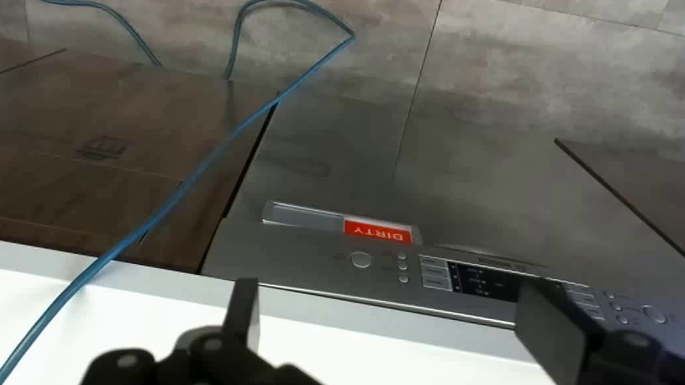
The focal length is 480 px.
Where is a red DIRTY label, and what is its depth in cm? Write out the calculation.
Position in the image: (359, 228)
Edges: (344, 226), (411, 237)
Size in the image = sqrt((411 - 344)^2 + (237 - 226)^2) = 68 px
Physical size ≈ 7.8 cm
Depth = focal length * physical size / size in the image = 480 * 7.8 / 68 = 55.1 cm
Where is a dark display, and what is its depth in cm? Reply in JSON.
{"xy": [477, 281], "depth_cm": 48.6}
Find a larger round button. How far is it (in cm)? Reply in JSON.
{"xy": [359, 258], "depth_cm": 48.9}
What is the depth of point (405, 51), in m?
1.098
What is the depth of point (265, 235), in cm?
50.1
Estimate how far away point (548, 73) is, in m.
1.090
